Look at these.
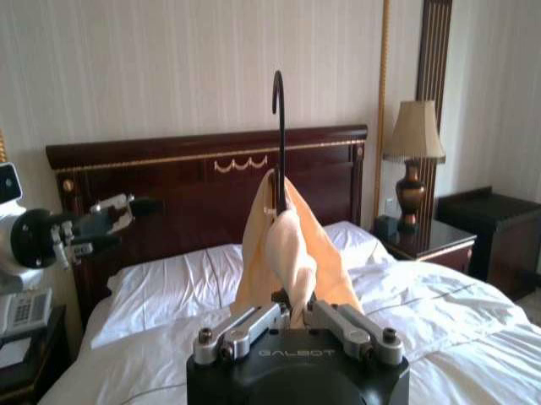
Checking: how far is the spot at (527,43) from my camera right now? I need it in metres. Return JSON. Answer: {"answer_m": 2.51}
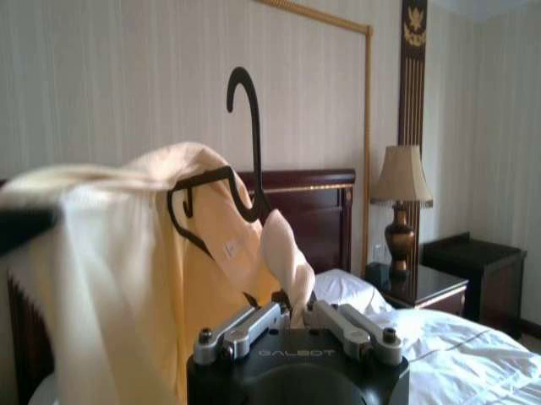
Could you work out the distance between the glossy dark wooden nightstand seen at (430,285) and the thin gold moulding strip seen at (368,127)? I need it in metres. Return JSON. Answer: {"answer_m": 0.97}
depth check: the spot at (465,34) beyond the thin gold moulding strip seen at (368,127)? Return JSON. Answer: {"answer": true}
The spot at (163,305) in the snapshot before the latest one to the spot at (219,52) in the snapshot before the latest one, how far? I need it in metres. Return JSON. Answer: {"answer_m": 1.10}
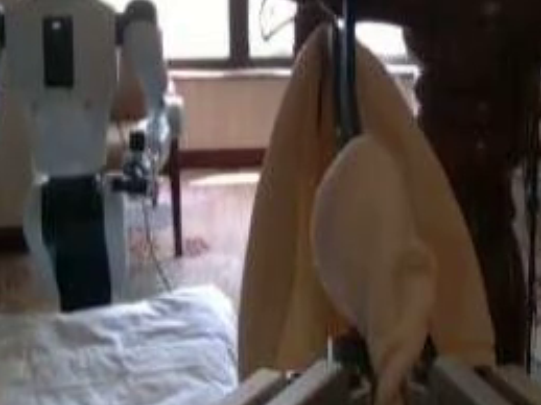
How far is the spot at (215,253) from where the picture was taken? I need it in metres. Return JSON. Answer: {"answer_m": 3.70}
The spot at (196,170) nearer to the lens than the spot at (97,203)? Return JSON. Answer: {"answer": false}
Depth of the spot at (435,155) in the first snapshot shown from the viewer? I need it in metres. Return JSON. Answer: {"answer_m": 1.90}
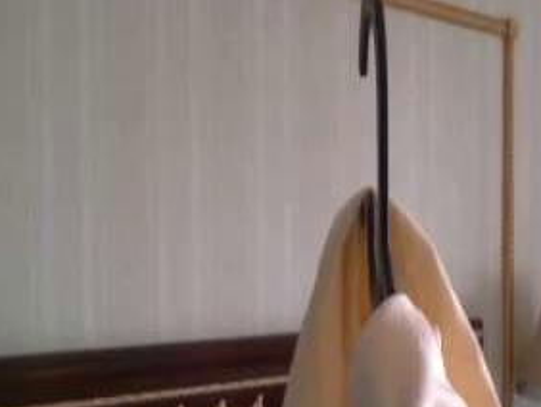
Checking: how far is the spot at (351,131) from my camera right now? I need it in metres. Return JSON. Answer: {"answer_m": 1.93}
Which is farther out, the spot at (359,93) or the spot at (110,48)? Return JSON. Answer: {"answer": "spot at (359,93)"}
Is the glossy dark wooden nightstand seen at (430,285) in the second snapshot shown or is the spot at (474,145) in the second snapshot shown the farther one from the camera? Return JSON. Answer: {"answer": "spot at (474,145) in the second snapshot shown"}
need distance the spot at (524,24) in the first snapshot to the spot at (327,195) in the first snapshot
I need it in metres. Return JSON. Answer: {"answer_m": 2.28}
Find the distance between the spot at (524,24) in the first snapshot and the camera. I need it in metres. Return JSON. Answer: {"answer_m": 2.51}
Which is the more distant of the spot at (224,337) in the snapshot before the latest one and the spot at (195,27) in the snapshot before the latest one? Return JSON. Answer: {"answer": "spot at (195,27) in the snapshot before the latest one"}
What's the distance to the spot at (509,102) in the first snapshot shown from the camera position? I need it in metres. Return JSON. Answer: {"answer_m": 2.66}
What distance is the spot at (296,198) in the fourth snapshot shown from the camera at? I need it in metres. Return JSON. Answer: {"answer_m": 1.84}
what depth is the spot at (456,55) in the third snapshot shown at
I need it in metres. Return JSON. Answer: {"answer_m": 0.37}
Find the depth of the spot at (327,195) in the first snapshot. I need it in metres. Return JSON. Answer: {"answer_m": 2.03}
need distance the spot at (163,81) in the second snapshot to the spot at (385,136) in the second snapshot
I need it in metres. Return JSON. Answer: {"answer_m": 1.69}
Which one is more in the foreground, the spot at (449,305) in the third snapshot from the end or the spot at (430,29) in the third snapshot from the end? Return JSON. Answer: {"answer": "spot at (449,305) in the third snapshot from the end"}
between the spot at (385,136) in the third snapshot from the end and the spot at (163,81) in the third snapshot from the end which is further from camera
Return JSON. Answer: {"answer": "spot at (385,136) in the third snapshot from the end"}
